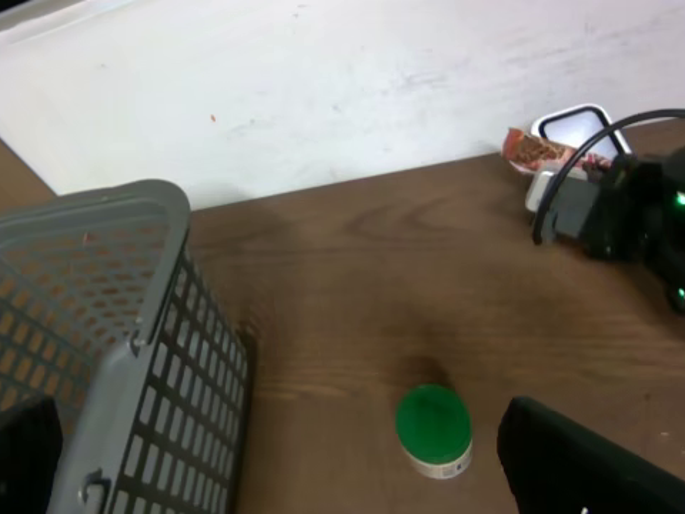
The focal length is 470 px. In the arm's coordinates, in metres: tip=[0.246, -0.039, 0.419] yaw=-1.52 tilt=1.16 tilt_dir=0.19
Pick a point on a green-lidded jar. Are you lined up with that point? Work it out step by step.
Green-lidded jar: pixel (433, 414)
Where the gripper would land if lowered vertically: below the image
Offset right in the image ≈ 0.038 m
Offset up in the image ≈ 0.119 m
Image right, in the arm's axes = (cos(yaw), sin(yaw)) = (cos(-1.52), sin(-1.52)) = (0.051, -0.999)
Image up, in the arm's axes = (-sin(yaw), cos(yaw)) = (0.999, 0.051)
Move = offset right × image right + offset up × image up = 0.038 × (0.051, -0.999) + 0.119 × (0.999, 0.051) = (0.121, -0.032) m
Goal = tip + move = (0.246, -0.039) + (0.121, -0.032) = (0.367, -0.071) m
Length of the move = √(0.121² + (-0.032)²) = 0.125 m
Lined up (within 0.02 m)? 0.125 ≥ 0.02, so no
